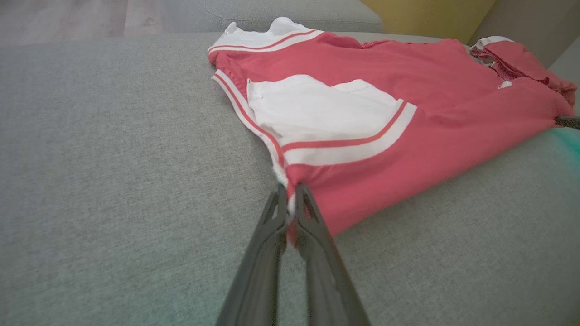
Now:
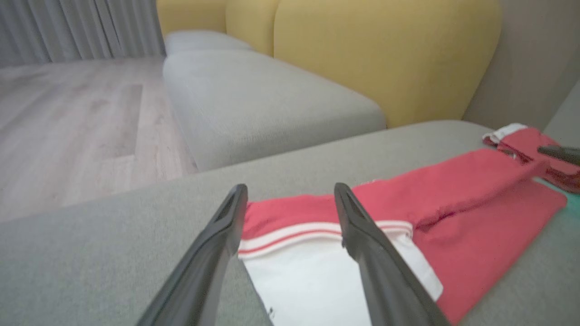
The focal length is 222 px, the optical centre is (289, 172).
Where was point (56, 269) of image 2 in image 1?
[45, 63]
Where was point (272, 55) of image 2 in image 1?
out of view
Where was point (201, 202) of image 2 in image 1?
[183, 41]
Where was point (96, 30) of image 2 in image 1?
out of view
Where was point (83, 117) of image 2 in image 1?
[65, 11]
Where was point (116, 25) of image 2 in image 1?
out of view
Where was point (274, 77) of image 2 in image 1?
out of view
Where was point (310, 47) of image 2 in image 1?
out of view
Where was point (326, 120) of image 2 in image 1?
[322, 18]
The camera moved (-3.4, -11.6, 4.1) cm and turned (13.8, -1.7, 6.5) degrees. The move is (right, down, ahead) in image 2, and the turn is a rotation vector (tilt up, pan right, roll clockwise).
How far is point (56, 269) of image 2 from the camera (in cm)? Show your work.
Match in image 1: (45, 63)
Lens distortion: too large to triangulate
Depth by eye ≈ 18.6 cm
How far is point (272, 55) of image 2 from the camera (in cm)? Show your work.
Match in image 1: out of view, so can't triangulate
Depth by eye ≈ 149.5 cm
